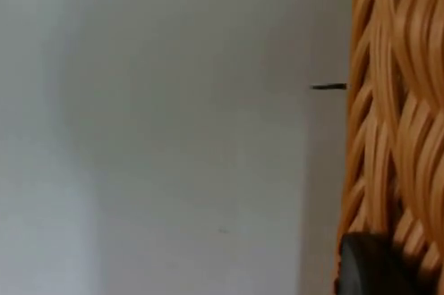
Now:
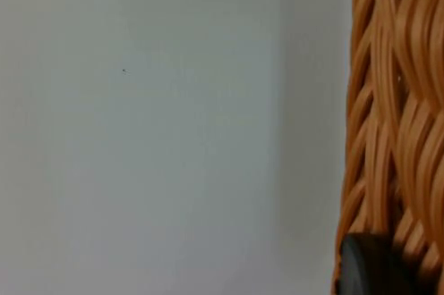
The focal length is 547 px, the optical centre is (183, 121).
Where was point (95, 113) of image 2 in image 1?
[176, 294]
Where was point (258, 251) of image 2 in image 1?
out of view
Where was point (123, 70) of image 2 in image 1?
[223, 229]
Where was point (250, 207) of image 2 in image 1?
out of view
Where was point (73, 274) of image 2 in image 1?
out of view
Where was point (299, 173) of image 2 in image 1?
out of view
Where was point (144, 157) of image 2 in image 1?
out of view
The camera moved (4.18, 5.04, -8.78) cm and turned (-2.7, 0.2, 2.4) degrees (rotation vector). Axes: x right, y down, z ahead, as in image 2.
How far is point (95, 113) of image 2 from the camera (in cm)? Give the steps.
In image 1: (176, 294)
Lens distortion: small
Without the rotation = (176, 294) rotated by (2.7, -0.2, -2.4) degrees = (181, 266)
Parallax in y = 266 - 113 = 153 px
Pixels from centre = 266 - 121 = 145 px
Depth = (focal length * move down - pixels from centre * move ahead) / parallax = (547 * 5.04 - 145 * (-8.78)) / 153 = (2756.88 - (-1273.1)) / 153 = 4029.98 / 153 = 26.3 cm
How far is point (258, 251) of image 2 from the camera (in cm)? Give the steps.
In image 1: out of view, so can't triangulate
Depth by eye ≈ 32.4 cm
